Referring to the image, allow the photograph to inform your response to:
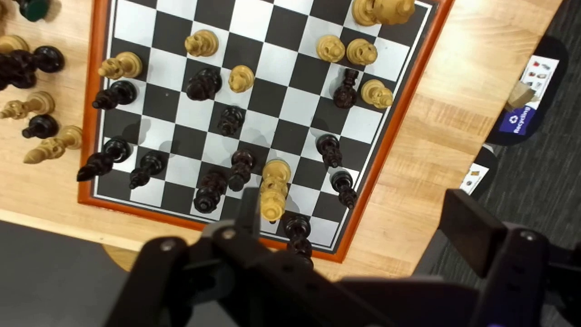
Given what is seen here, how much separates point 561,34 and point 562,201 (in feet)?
2.637

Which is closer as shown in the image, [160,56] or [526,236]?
[526,236]

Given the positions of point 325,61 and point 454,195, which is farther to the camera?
point 325,61

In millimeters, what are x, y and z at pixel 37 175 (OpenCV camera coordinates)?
(-334, 15, 439)

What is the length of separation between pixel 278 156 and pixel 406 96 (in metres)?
0.170

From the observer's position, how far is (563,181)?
1.597m

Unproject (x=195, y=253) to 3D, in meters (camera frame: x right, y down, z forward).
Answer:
(-0.032, 0.030, 0.111)

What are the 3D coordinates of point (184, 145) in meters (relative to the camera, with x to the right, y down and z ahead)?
(-0.132, -0.022, 0.409)

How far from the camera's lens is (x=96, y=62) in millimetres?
377

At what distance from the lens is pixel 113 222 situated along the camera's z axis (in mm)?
468

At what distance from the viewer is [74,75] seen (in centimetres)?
39.3

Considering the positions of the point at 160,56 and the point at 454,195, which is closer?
the point at 454,195

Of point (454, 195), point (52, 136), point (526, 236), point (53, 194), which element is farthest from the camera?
point (53, 194)

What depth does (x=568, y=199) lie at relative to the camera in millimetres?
1634

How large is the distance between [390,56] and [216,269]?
33.5 centimetres

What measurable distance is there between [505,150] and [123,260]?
1.602 metres

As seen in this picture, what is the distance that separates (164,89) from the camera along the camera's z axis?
1.258 ft

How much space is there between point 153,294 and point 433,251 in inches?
74.12

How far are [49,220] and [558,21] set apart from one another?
175.3cm

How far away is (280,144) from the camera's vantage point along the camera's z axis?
1.348 feet

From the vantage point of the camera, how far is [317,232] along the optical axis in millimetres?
458

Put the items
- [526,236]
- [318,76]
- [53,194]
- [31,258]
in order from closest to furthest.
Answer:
1. [526,236]
2. [318,76]
3. [53,194]
4. [31,258]

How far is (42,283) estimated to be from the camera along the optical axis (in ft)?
5.511
